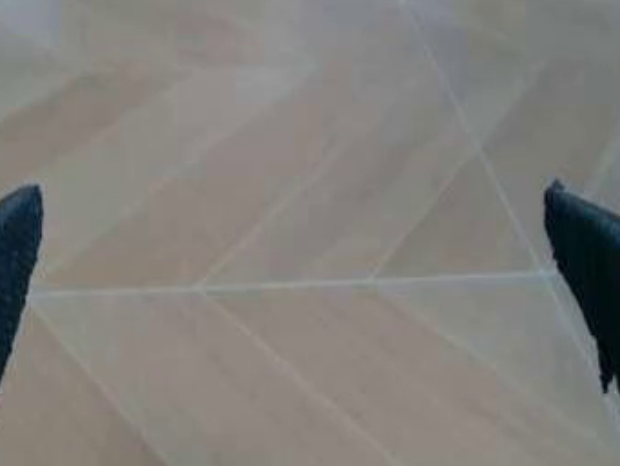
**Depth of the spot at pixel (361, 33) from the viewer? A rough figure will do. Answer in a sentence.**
Seen from the camera, the spot at pixel (361, 33) lies at a depth of 1106 millimeters.

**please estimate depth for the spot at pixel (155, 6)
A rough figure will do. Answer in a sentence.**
Measured from the camera, the spot at pixel (155, 6) is 1143 millimeters away.

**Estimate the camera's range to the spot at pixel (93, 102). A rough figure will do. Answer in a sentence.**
The image puts the spot at pixel (93, 102) at a depth of 903 millimeters.

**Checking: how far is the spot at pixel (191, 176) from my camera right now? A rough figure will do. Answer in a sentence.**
The spot at pixel (191, 176) lies at roughly 802 millimeters from the camera.

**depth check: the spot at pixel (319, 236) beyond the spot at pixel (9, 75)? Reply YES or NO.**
NO

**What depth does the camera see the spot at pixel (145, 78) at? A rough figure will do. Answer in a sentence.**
The camera's distance to the spot at pixel (145, 78) comes out to 962 millimeters.

